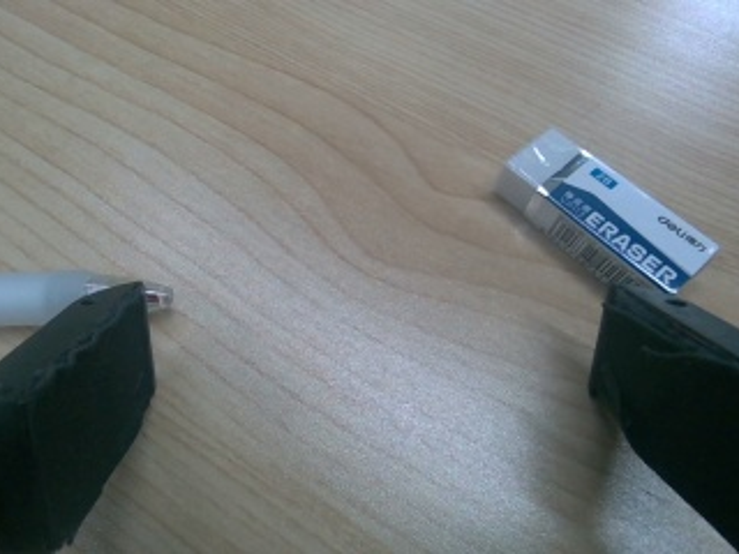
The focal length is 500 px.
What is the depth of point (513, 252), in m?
0.12
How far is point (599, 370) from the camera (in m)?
0.09
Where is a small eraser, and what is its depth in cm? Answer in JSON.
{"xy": [638, 248], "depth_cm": 10.3}
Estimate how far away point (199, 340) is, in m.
0.10
